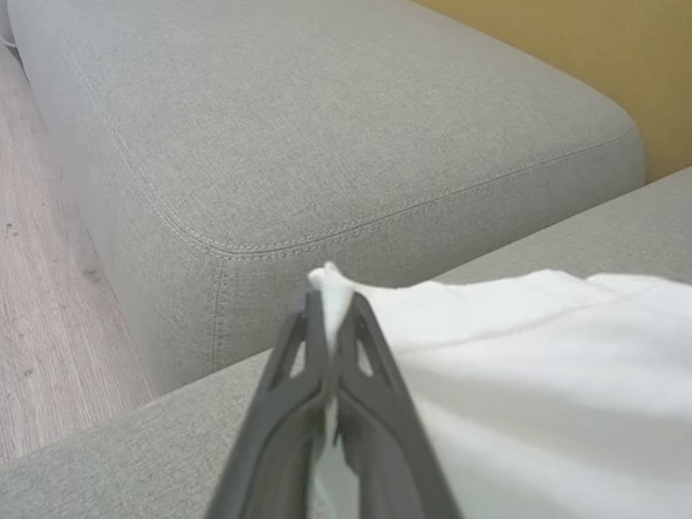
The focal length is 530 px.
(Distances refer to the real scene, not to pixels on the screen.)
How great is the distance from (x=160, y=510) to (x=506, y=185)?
402 millimetres

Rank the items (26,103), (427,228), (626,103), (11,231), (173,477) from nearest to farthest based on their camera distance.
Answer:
(173,477), (427,228), (626,103), (11,231), (26,103)

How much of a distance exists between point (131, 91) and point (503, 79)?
40.2cm

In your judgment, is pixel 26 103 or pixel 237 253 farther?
pixel 26 103

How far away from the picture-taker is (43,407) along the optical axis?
64.7cm

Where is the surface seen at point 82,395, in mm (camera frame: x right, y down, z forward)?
(-340, 176, 666)

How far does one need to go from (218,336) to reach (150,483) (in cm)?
18.8

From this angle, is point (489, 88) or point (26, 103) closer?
point (489, 88)

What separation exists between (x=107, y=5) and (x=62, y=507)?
0.712 m

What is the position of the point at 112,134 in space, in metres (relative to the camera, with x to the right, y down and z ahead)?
(-0.230, -0.124, 0.515)

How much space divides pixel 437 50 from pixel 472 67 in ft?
0.182

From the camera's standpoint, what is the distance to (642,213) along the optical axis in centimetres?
41.0

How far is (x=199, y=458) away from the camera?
0.227 metres

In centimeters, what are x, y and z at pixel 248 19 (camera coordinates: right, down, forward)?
(-12.4, -30.5, 66.9)

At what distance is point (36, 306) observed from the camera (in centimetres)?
77.2

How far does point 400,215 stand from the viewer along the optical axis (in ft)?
1.447

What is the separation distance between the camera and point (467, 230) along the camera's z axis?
0.476 metres

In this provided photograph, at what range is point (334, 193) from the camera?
430mm

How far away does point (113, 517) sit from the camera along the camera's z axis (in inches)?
8.06

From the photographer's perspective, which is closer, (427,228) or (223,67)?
(427,228)

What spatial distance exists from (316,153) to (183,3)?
0.405 metres

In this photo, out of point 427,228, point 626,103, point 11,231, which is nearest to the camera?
point 427,228

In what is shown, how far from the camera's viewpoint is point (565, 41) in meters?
0.702
